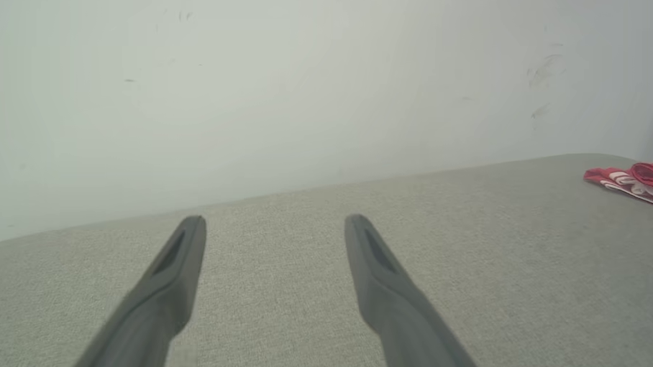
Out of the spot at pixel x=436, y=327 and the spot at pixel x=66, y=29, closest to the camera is the spot at pixel x=436, y=327.
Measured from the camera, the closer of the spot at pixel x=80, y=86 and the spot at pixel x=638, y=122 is the spot at pixel x=80, y=86.
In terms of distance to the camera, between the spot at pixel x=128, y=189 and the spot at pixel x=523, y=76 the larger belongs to the spot at pixel x=523, y=76.
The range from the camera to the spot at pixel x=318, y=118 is 27.1in.
